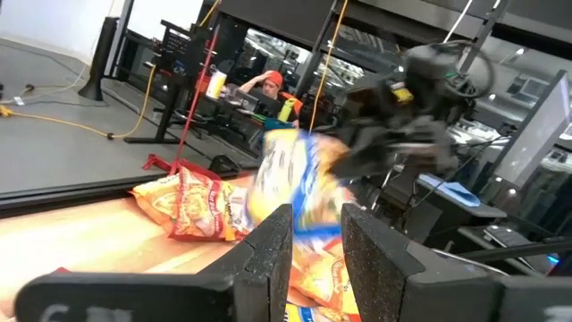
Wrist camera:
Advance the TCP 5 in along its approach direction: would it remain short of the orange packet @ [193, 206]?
yes

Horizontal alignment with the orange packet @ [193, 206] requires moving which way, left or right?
left

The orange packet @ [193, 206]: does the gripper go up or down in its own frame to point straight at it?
down

